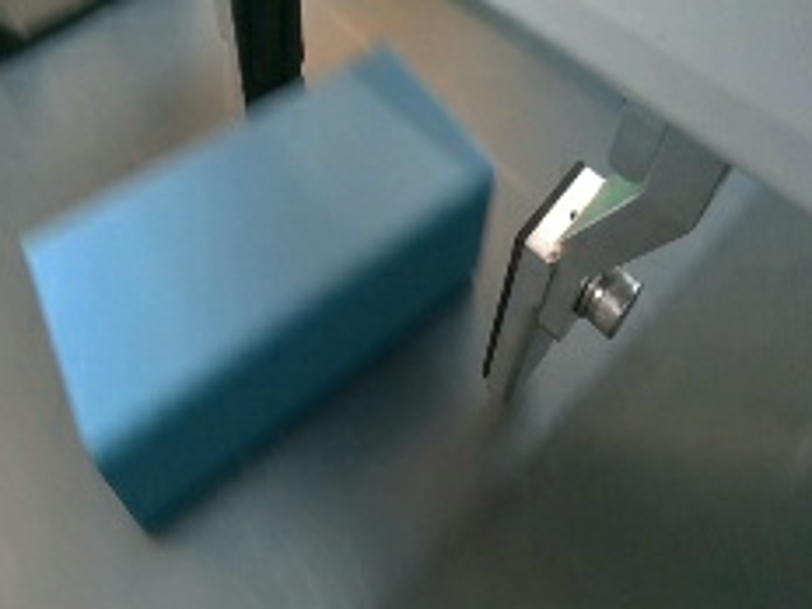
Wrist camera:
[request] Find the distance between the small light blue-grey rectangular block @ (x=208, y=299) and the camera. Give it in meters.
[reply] 0.115 m
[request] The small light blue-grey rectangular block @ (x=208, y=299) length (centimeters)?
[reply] 9.8 cm
